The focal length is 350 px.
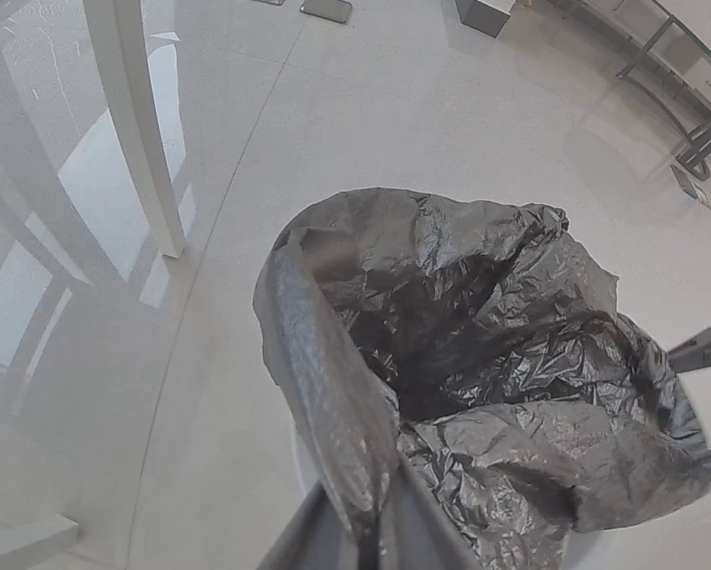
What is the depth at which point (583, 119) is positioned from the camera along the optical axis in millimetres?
909

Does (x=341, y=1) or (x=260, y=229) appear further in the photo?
(x=341, y=1)

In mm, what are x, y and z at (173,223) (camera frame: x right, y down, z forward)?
(-193, -63, 344)

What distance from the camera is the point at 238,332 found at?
385 millimetres

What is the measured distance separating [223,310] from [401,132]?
17.43 inches

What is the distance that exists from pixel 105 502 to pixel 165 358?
0.164m

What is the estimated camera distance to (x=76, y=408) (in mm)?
298

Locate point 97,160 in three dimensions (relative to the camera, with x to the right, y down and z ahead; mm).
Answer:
(-366, -172, 411)

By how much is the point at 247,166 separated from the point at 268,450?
0.375 metres

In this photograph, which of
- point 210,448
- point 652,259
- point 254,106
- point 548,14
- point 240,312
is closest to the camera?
point 210,448

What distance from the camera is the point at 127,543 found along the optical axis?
263mm

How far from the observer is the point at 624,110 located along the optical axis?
1.107 m

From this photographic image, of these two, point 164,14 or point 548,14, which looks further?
point 548,14

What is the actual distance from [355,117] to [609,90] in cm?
133.5

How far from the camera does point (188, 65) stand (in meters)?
0.533

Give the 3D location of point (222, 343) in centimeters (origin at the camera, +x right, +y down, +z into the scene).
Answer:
(-14.7, 6.5, 37.5)

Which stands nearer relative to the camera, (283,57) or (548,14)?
(283,57)

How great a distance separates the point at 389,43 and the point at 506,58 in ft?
1.452

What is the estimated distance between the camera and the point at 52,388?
0.296 meters

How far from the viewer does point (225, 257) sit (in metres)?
0.416

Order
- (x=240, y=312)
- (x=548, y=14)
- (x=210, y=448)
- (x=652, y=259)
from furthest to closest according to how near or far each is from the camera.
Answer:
1. (x=548, y=14)
2. (x=652, y=259)
3. (x=240, y=312)
4. (x=210, y=448)

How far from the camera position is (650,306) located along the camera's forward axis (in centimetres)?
63.5

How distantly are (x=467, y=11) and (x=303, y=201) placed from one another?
973mm
